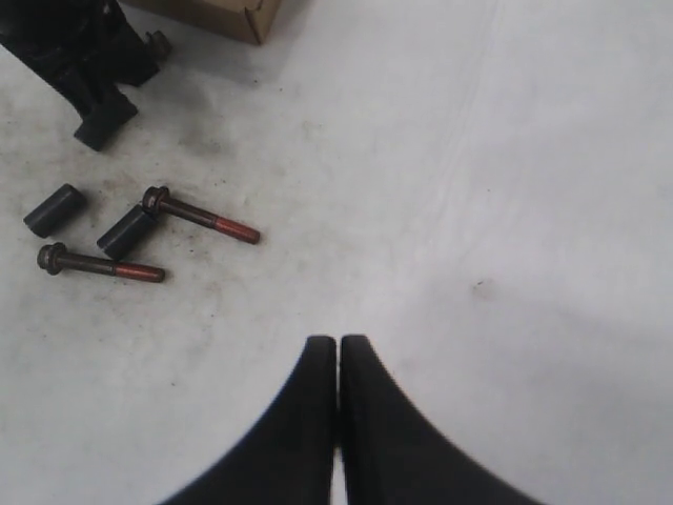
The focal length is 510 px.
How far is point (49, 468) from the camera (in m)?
0.302
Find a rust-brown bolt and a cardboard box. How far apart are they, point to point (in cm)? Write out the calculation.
Rust-brown bolt: pixel (158, 200), depth ≈ 31.8 cm
Cardboard box: pixel (242, 20), depth ≈ 32.1 cm
Offset in the image plane ≈ 12.3 cm
Depth offset = 32.1 − 31.8 = 0.3 cm
Distance = √(offset in the image plane² + depth offset²) = √(12.3² + 0.3²) = 12.3 cm
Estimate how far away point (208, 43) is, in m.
0.353
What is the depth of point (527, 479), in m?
0.288
